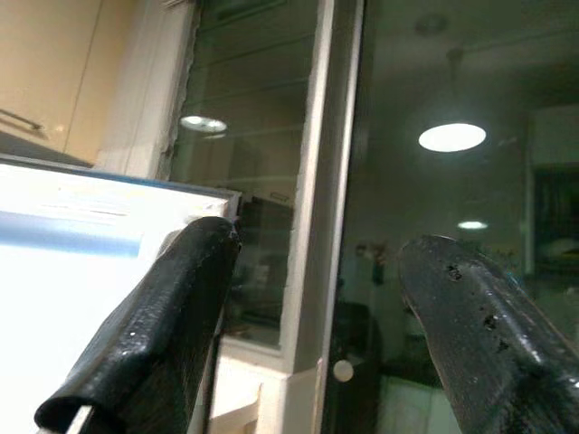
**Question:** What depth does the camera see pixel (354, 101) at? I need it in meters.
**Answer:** roughly 0.929m

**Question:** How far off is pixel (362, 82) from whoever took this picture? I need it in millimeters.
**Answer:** roughly 937mm

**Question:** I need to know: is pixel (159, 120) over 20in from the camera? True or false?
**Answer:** true

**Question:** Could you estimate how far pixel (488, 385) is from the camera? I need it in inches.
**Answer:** roughly 2.5in

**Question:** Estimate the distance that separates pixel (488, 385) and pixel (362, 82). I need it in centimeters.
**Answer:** roughly 96.1cm

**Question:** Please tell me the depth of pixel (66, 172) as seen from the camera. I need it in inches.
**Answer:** roughly 11.4in

